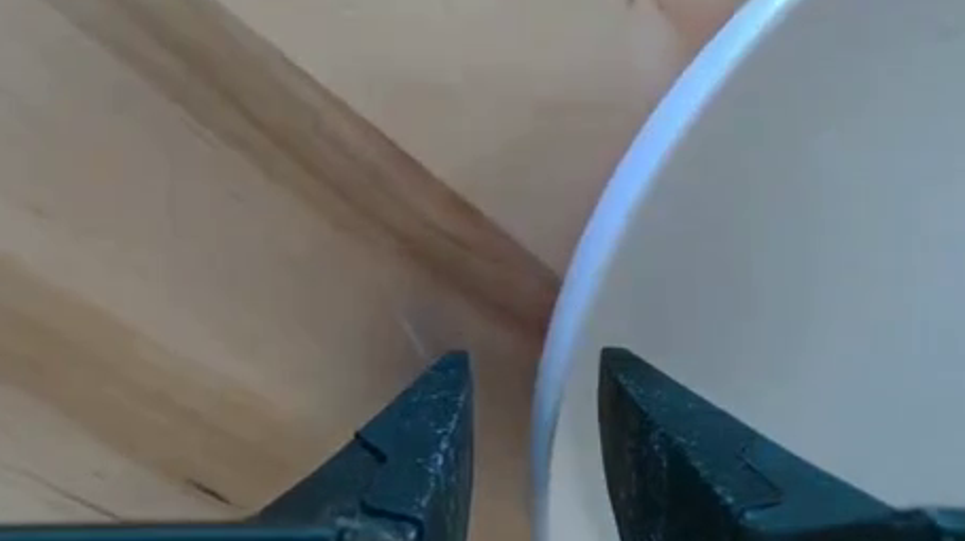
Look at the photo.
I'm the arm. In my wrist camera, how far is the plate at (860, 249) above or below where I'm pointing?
14 millimetres up.

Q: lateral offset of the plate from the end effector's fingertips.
59 millimetres right.

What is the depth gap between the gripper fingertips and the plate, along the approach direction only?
Roughly 21 millimetres.

